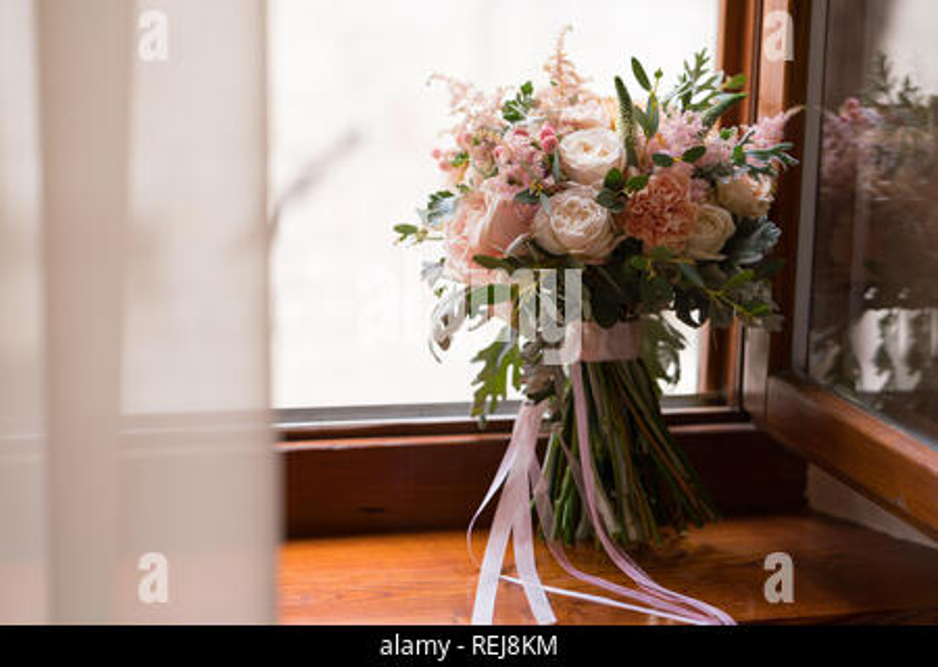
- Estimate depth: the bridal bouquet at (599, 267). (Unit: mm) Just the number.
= 1152
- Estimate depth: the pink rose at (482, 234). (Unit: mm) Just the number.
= 1125
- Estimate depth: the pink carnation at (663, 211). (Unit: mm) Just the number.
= 1117
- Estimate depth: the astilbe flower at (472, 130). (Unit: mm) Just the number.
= 1152
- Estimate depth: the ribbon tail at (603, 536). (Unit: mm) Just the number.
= 1198
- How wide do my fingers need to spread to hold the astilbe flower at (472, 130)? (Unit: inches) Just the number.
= 1.7
